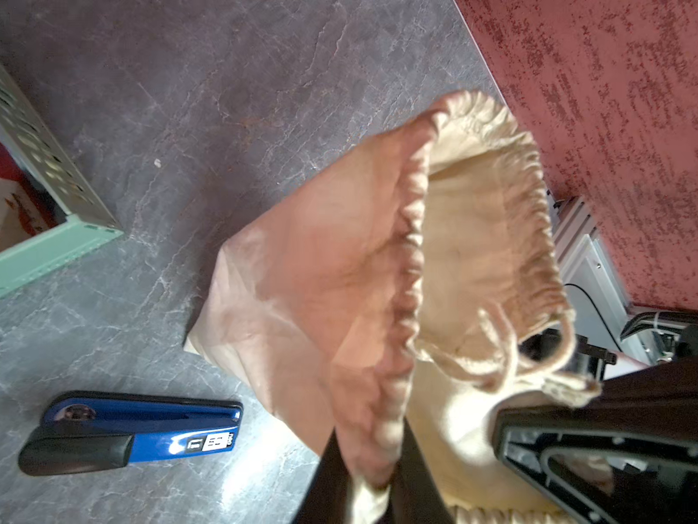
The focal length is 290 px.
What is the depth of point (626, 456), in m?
0.083
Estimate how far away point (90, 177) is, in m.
0.263
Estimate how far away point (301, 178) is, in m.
0.344
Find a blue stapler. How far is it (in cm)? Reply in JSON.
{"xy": [97, 432], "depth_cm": 22.8}
